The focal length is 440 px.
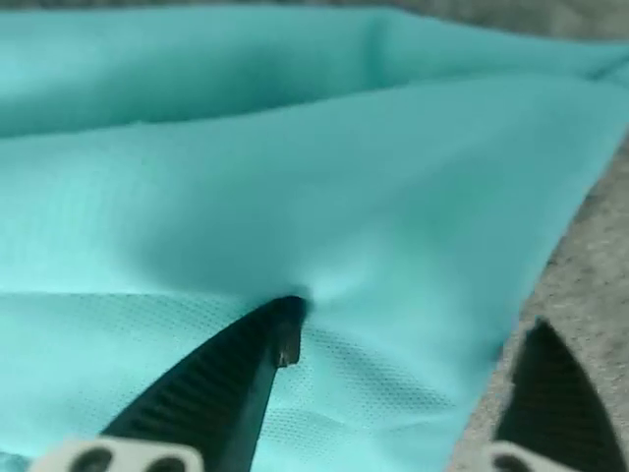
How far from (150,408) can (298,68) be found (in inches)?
2.86

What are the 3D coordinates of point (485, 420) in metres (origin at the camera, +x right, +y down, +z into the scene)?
(0.059, 0.067, 0.163)

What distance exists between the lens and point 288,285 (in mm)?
119

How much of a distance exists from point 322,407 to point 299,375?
1.7 cm

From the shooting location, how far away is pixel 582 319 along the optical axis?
12.9cm

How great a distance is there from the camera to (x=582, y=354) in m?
0.141

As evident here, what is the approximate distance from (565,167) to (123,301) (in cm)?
11.8

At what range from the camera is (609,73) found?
0.276ft

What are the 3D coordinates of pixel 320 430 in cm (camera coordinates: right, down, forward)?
(-0.1, 6.8, 15.5)

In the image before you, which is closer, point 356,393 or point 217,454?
point 217,454

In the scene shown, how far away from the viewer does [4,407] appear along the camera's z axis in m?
0.135

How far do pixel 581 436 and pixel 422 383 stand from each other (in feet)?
0.199

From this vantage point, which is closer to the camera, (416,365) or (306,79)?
(306,79)

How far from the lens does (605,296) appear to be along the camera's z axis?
123 millimetres

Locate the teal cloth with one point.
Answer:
(294, 177)

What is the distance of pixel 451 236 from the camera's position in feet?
0.349

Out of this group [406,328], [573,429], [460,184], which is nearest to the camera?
[573,429]

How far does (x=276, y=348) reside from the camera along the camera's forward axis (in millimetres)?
116
